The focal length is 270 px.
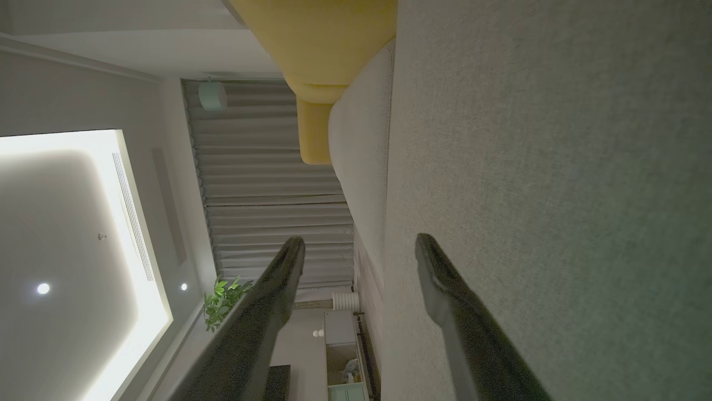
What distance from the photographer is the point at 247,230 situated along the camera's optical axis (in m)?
3.830

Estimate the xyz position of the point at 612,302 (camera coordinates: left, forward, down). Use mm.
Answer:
(-93, 96, 28)

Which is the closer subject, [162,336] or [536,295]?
[536,295]

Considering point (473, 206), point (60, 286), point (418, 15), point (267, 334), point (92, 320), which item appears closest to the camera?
point (267, 334)

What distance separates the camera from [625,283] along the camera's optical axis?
0.301ft

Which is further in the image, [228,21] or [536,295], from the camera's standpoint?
[228,21]

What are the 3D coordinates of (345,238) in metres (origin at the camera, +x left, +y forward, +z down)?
(0.166, 4.046, 0.219)

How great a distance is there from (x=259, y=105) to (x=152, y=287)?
2.403 metres

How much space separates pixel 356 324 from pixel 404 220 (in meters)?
2.968

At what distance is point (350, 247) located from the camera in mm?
4102

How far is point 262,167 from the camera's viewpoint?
3592 millimetres

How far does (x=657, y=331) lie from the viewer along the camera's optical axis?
0.272 ft

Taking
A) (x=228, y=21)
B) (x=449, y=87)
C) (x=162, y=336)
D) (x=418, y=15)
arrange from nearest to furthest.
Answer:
1. (x=449, y=87)
2. (x=418, y=15)
3. (x=228, y=21)
4. (x=162, y=336)

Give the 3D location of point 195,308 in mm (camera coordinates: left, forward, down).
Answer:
(2322, 3929, 1234)

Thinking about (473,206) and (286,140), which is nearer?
(473,206)

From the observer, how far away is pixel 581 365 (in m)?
0.108

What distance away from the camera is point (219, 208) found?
12.100ft

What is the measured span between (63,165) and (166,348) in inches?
89.09

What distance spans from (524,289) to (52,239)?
113.03 inches

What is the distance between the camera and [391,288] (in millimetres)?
374

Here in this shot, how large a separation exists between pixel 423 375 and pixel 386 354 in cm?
17.3

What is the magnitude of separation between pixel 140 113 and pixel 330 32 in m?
3.224

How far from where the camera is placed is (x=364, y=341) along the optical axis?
3262 millimetres
